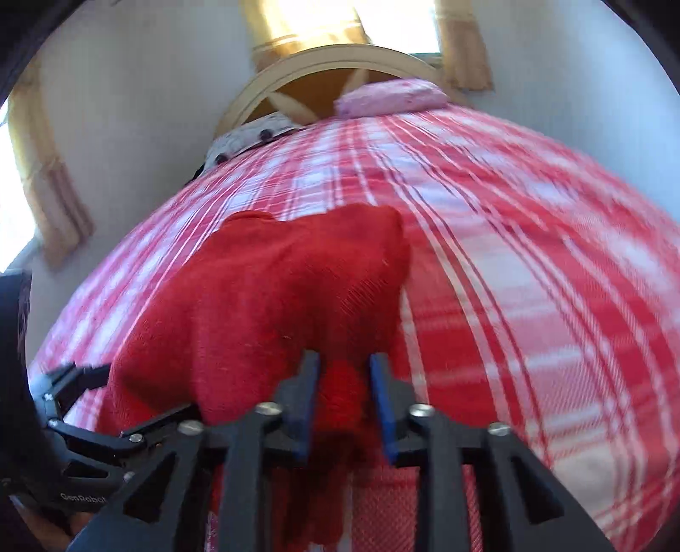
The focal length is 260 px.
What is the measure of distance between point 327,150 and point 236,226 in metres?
0.497

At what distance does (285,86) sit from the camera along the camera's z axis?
1307 millimetres

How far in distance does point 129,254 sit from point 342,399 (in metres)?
0.725

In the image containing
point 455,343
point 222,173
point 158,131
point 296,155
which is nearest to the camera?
point 455,343

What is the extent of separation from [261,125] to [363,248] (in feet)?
4.757

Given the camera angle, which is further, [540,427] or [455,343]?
[455,343]

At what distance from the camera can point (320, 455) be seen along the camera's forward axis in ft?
0.359

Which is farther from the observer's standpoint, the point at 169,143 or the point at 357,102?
the point at 169,143

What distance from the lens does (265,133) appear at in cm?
118.5

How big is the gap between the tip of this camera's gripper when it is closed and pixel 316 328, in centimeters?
2.3

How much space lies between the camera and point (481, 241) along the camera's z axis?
20.1cm

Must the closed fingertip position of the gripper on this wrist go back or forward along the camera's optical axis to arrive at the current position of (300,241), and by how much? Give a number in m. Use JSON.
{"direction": "forward", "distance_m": 0.054}

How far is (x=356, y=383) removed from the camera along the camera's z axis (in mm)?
116

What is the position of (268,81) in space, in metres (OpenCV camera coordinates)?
(-0.498, -1.422, 1.276)

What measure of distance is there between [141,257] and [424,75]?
1.769 meters

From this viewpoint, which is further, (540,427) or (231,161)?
(231,161)

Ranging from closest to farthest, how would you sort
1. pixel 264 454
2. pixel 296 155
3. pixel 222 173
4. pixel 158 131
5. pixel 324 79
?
1. pixel 264 454
2. pixel 296 155
3. pixel 222 173
4. pixel 324 79
5. pixel 158 131

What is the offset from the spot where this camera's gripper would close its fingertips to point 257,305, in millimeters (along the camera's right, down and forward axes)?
(-47, -30, 7)

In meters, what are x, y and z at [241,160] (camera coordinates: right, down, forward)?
(-0.465, -0.607, 1.019)

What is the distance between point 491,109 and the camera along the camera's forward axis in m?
1.251

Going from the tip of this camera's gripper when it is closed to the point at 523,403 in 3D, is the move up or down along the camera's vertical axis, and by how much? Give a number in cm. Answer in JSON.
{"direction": "down", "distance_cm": 2.0}

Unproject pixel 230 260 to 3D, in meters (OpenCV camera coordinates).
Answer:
(-0.091, -0.027, 0.199)

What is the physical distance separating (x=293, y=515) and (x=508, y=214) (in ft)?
1.017

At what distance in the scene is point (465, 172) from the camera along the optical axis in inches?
13.50

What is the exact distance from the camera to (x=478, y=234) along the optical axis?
21.1 centimetres

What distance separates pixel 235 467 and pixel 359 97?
4.701ft

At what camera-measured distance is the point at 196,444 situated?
2.32 inches
